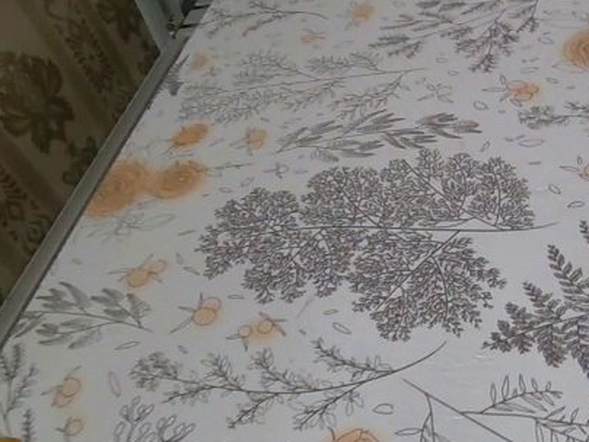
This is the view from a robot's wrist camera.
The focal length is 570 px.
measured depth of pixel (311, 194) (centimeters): 29
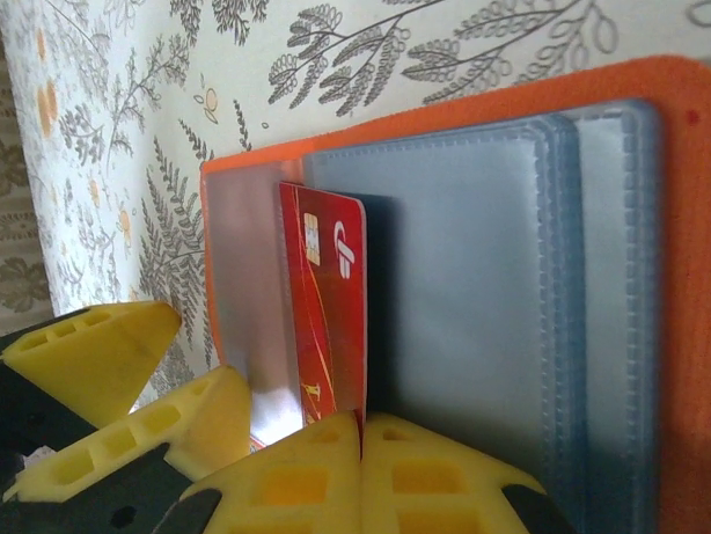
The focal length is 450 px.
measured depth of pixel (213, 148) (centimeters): 15
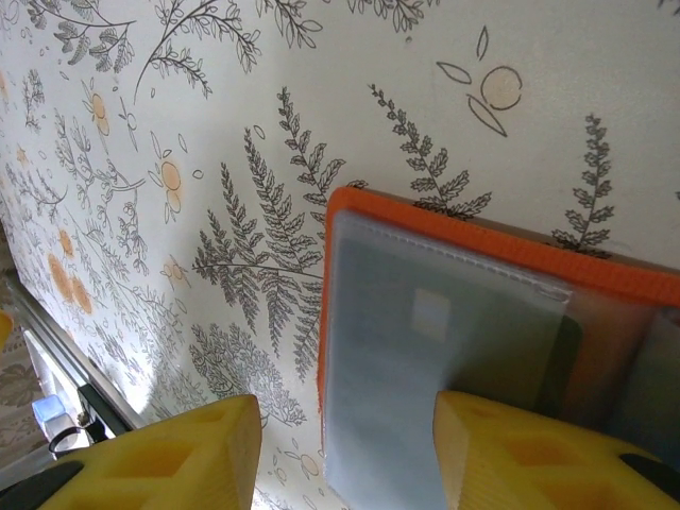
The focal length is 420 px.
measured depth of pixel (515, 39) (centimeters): 7
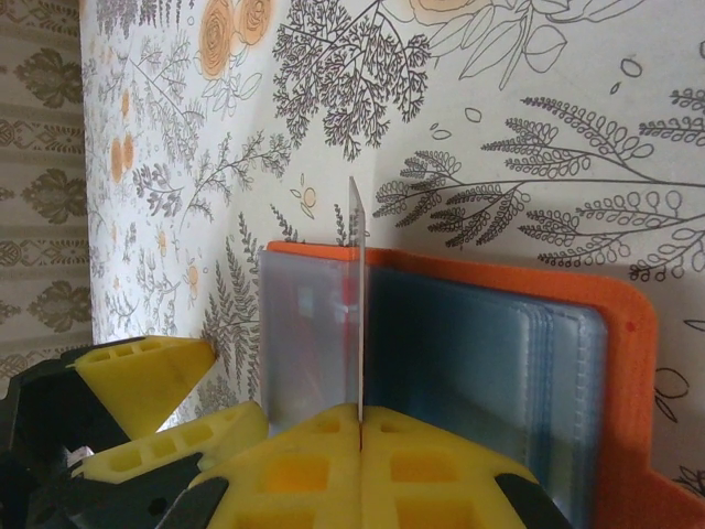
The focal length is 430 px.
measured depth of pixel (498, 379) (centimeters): 8
